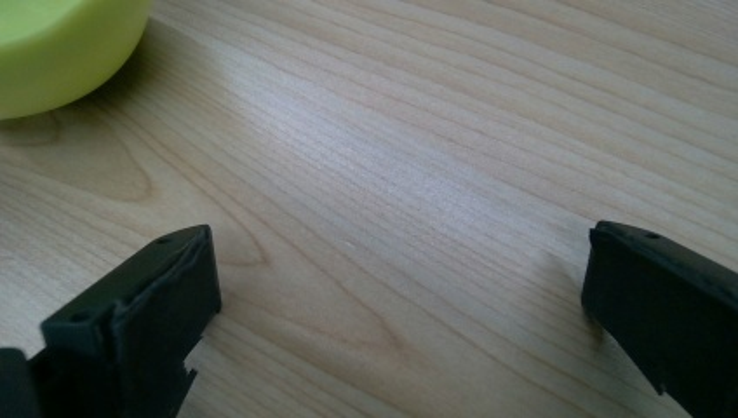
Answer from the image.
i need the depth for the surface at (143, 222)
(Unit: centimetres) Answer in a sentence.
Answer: The surface at (143, 222) appears at a camera distance of 10.4 centimetres.
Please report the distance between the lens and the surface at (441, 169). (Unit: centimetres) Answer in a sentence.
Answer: In this image, the depth of the surface at (441, 169) is roughly 11.0 centimetres.
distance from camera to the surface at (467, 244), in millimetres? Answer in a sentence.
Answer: The distance from the camera to the surface at (467, 244) is 102 millimetres.
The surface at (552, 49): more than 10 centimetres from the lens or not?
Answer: Yes.
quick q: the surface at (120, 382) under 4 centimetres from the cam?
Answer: No.
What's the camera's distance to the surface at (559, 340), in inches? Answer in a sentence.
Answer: The distance between the lens and the surface at (559, 340) is 3.7 inches.
